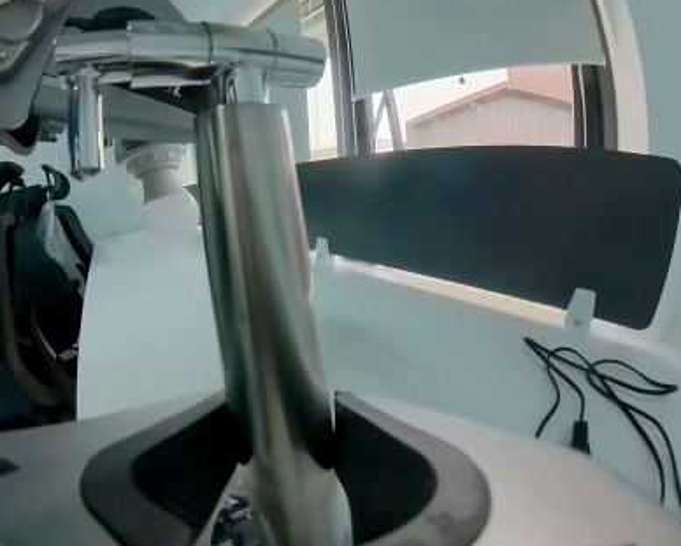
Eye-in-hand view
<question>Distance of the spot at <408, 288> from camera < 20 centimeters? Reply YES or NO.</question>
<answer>NO.</answer>
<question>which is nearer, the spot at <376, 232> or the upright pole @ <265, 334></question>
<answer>The upright pole @ <265, 334>.</answer>
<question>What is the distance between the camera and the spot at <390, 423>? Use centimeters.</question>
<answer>7.8 centimeters.</answer>
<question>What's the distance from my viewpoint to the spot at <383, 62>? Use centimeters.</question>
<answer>65.9 centimeters.</answer>
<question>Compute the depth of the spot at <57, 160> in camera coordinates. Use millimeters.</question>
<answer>1005 millimeters.</answer>
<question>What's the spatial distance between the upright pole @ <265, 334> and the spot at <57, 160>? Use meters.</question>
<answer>2.090 meters.</answer>
